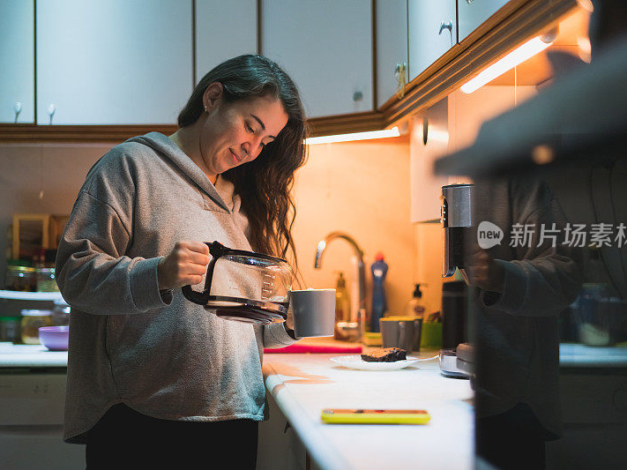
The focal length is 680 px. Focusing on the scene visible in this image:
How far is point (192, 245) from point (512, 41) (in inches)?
27.4

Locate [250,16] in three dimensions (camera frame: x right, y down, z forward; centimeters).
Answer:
(-23, -80, 249)

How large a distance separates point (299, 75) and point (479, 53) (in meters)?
1.03

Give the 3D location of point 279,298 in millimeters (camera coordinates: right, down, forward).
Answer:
(-73, 134, 1443)

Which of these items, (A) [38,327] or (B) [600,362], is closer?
(B) [600,362]

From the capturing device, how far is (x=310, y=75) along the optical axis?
2344 mm

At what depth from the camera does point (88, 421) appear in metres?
1.33

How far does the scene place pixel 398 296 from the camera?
277 cm

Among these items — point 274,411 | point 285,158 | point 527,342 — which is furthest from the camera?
point 274,411

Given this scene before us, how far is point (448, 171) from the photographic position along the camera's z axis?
103 cm

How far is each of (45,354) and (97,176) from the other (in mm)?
1140

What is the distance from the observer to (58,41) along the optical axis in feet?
8.39

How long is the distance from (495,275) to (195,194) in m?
0.87

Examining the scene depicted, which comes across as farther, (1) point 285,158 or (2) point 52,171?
(2) point 52,171

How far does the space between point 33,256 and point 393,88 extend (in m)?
1.61

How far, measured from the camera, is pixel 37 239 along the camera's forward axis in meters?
2.76

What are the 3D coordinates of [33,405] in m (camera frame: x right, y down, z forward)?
(-0.89, 0.54, 2.17)

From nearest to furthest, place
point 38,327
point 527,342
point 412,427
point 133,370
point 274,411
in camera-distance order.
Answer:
1. point 527,342
2. point 412,427
3. point 133,370
4. point 274,411
5. point 38,327

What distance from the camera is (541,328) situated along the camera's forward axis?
0.66 meters

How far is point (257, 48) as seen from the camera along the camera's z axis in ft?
8.16

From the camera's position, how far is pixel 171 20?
101 inches

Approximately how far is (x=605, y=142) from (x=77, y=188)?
2.59 metres

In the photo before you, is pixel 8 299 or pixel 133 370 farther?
pixel 8 299
